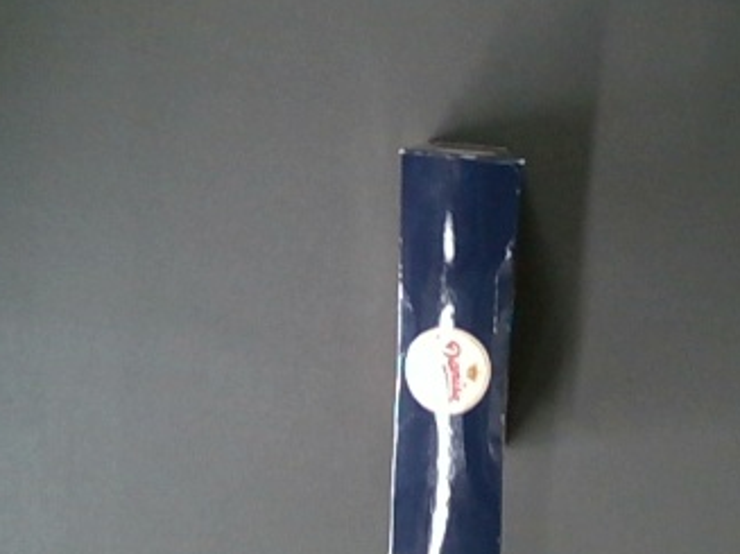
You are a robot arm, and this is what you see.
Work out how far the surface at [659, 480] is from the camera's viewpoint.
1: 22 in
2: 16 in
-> 2
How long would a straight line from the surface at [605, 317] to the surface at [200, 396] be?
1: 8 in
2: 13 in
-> 1
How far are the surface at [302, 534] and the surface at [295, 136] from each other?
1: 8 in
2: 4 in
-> 1
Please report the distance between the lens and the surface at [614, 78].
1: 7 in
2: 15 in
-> 2
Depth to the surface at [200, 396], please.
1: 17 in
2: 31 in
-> 1
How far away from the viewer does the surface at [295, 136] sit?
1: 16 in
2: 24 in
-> 1
